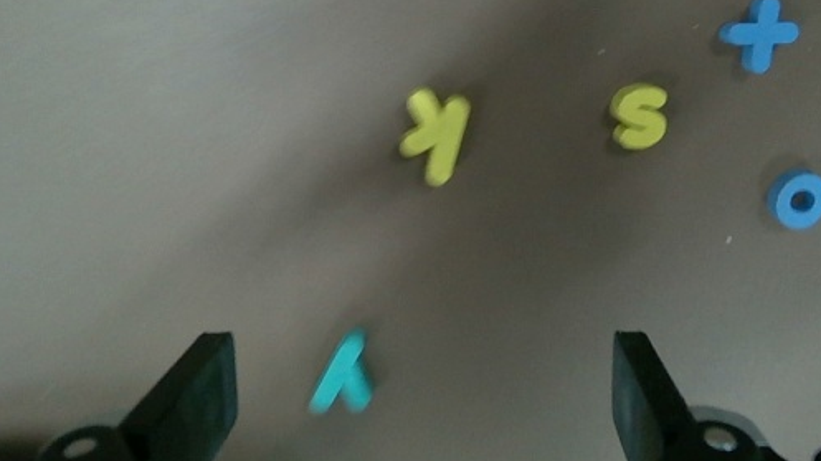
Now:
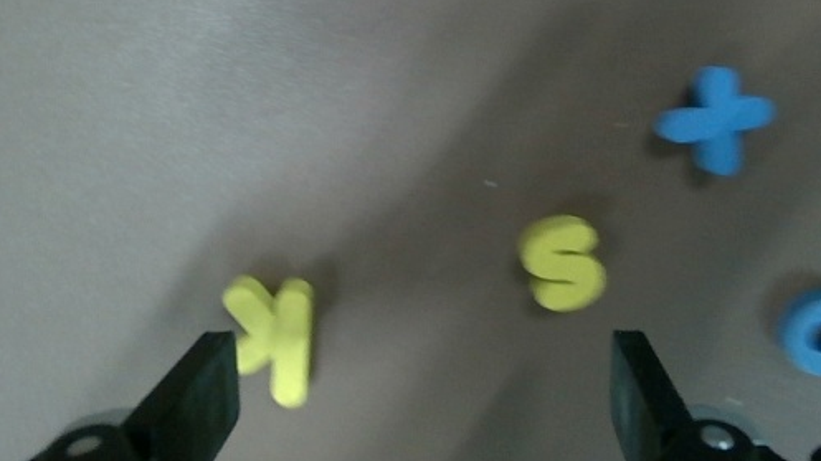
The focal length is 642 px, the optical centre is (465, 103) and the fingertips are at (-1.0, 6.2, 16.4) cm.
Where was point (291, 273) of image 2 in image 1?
[454, 91]
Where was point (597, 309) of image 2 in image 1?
[653, 153]
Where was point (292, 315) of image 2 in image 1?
[453, 118]
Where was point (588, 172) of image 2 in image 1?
[668, 55]
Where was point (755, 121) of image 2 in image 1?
[787, 38]
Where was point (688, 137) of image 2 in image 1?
[739, 42]
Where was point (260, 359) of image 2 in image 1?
[428, 145]
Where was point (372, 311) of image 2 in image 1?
[503, 127]
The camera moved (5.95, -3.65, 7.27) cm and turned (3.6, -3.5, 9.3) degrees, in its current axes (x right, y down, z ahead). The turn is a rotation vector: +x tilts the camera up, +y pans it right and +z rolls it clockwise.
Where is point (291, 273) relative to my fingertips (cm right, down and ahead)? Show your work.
In image 1: (454, 91)
Lens distortion: small
Corrected for the turn = (454, 91) rotated by (-3.6, 3.5, -9.3) degrees = (495, 130)
Shift in x = 495 − 291 = 204 px
Pixels from centre = 495 − 465 = 30 px
Depth = (focal length × move right − pixels from centre × move ahead) / shift = (642 × 5.95 − 30 × 7.27) / 204 = (3819.9 − 218.1) / 204 = 3601.8 / 204 = 17.7 cm
Right of the camera = (x − centre x) × depth / focal length = (291 − 465) × 17.7 / 642 = -4.8 cm
Down from the camera = (y − centre y) × depth / focal length = (273 − 103) × 17.7 / 642 = 4.7 cm
From the fingertips = (right, down, depth) − fingertips = (-4.8, 4.7, 17.7) − (-1.0, 6.2, 16.4) = (-3.8, -1.5, 1.3) cm
Would closing now pinch that exact spot? maybe
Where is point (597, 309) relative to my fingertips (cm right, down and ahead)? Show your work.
In image 1: (653, 153)
Lens distortion: small
Corrected for the turn = (653, 153) rotated by (-3.6, 3.5, -9.3) degrees = (707, 160)
Shift in y = 160 − 309 = -149 px
Pixels from centre = 160 − 103 = 57 px
Depth = (focal length × move down − pixels from centre × move ahead) / shift = (642 × (-3.65) − 57 × 7.27) / (-149) = (-2343.3 − 414.39) / (-149) = -2757.69 / (-149) = 18.5 cm
Right of the camera = (x − centre x) × depth / focal length = (597 − 465) × 18.5 / 642 = 3.8 cm
Down from the camera = (y − centre y) × depth / focal length = (309 − 103) × 18.5 / 642 = 5.9 cm
From the fingertips = (right, down, depth) − fingertips = (3.8, 5.9, 18.5) − (-1.0, 6.2, 16.4) = (4.8, -0.3, 2.1) cm
Would closing now pinch that exact spot? no
